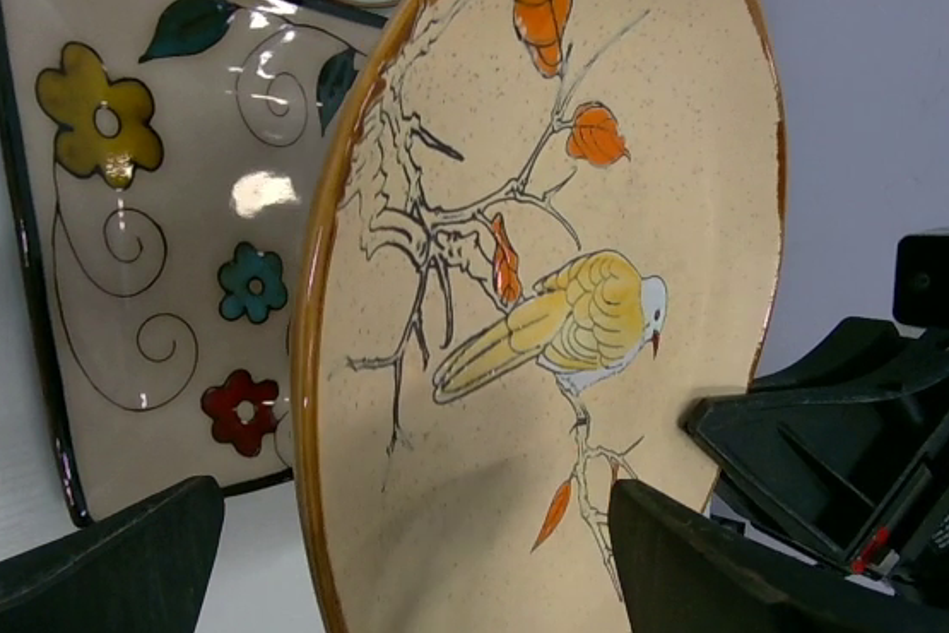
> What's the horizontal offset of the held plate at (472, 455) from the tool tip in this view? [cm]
1.3 cm right.
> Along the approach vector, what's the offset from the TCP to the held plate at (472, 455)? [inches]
0.3 in.
